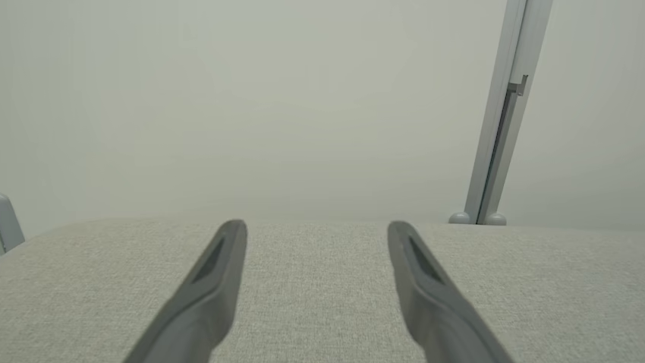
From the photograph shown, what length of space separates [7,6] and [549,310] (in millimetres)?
905

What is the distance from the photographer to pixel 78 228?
17.70 inches

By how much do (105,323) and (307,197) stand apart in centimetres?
49.3

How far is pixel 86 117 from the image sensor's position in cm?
71.2

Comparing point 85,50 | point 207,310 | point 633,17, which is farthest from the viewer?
point 85,50

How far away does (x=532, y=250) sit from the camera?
0.376 m

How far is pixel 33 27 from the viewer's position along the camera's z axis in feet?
2.147

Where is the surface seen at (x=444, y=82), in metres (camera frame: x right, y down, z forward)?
(0.208, -0.168, 0.642)

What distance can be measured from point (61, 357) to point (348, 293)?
0.212m

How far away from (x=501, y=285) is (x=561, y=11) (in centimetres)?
50.3

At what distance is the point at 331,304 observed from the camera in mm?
290

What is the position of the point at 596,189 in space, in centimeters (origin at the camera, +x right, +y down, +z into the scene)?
(52.5, 1.5, 69.6)

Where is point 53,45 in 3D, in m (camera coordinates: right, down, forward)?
(-0.475, -0.241, 0.664)

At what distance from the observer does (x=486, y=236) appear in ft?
1.343

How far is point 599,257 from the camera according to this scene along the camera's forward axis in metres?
0.362

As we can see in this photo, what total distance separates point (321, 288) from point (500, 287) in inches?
6.04

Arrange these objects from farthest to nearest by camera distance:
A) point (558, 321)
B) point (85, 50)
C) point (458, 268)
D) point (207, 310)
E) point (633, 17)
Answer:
point (85, 50) → point (633, 17) → point (458, 268) → point (558, 321) → point (207, 310)

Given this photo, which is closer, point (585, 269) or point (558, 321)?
point (558, 321)

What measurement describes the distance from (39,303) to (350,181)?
20.67 inches

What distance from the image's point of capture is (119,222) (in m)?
0.462

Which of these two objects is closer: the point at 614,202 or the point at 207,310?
the point at 207,310

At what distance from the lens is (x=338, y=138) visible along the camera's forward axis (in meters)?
0.693

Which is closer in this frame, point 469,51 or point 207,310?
point 207,310
